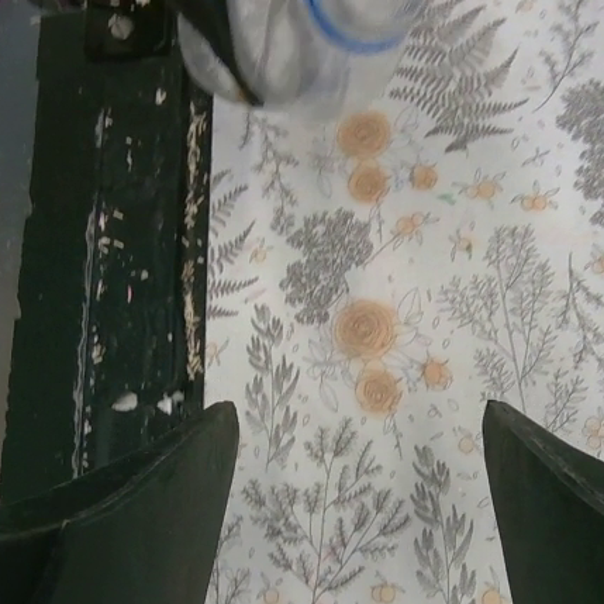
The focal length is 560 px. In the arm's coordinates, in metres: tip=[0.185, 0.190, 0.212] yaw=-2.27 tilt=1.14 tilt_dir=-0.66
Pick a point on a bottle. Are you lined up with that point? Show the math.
Bottle: pixel (269, 38)
Going straight down, the gripper lands at: (390, 461)
Offset right in the picture: about -0.024 m
Offset up in the picture: about 0.105 m
Picture right, in the arm's axes = (cos(yaw), sin(yaw)) = (cos(-2.27), sin(-2.27)) = (-0.644, -0.765)
Picture up, in the arm's axes = (-sin(yaw), cos(yaw)) = (0.765, -0.644)
Move = offset right * picture right + offset up * picture up = -0.024 * (-0.644, -0.765) + 0.105 * (0.765, -0.644) = (0.096, -0.049) m
Target = tip + move = (0.185, 0.190) + (0.096, -0.049) = (0.281, 0.141) m
Length of the move = sqrt(0.096^2 + (-0.049)^2) = 0.108 m
Lined up (within 0.02 m)? 0.108 >= 0.02, so no
